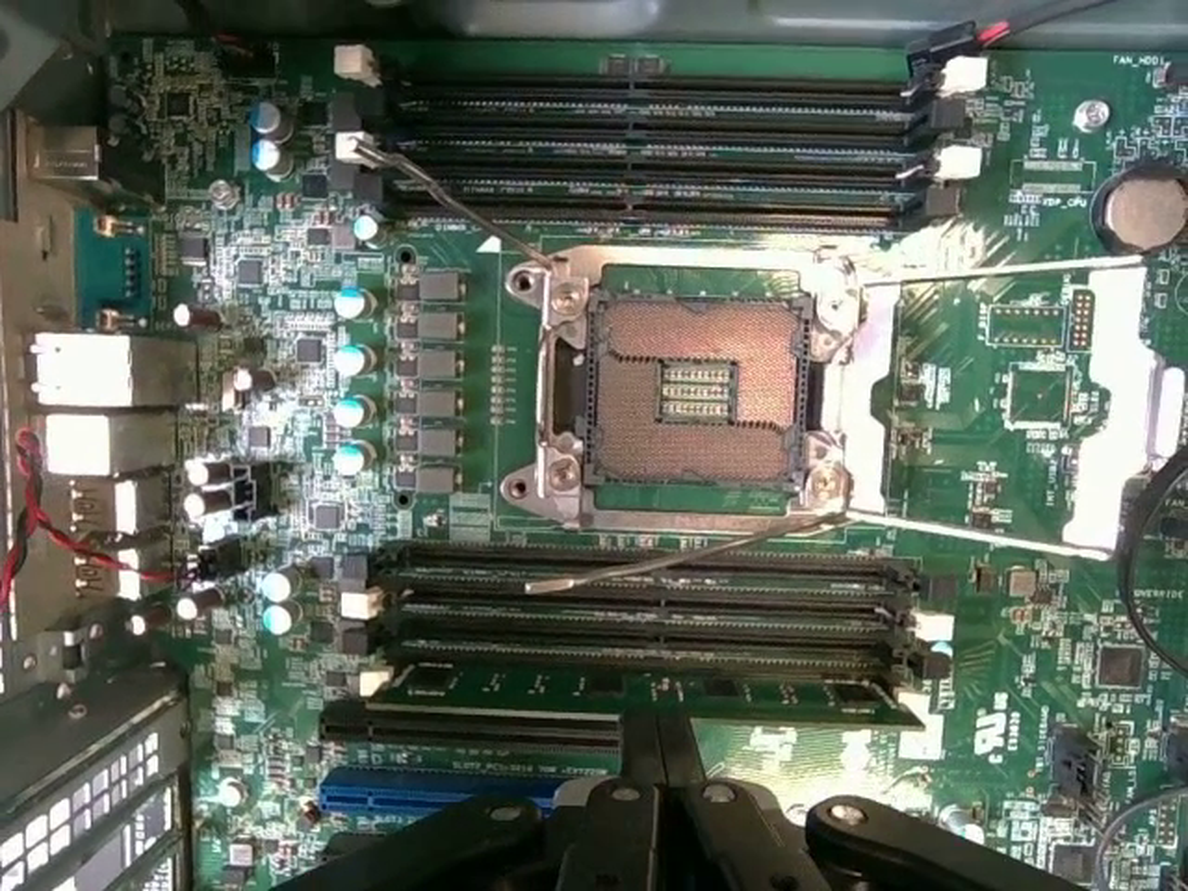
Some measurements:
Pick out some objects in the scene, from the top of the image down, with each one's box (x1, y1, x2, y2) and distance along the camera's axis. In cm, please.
- green computer motherboard: [110, 37, 1188, 887]; 19.6 cm
- black cable: [1116, 446, 1188, 678]; 18.9 cm
- black cable: [1093, 787, 1188, 891]; 20.4 cm

